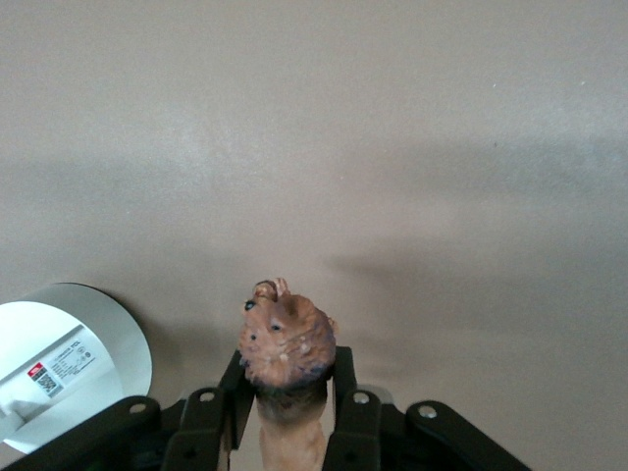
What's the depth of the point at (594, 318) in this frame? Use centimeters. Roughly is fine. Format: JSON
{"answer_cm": 24}

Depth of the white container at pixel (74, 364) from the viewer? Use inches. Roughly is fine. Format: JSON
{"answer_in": 10}

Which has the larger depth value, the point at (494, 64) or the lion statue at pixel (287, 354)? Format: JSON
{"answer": "point at (494, 64)"}

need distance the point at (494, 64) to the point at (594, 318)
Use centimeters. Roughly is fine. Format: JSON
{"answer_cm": 17}

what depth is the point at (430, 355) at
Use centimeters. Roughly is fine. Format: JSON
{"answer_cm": 25}

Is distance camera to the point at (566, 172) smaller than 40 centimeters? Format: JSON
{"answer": true}

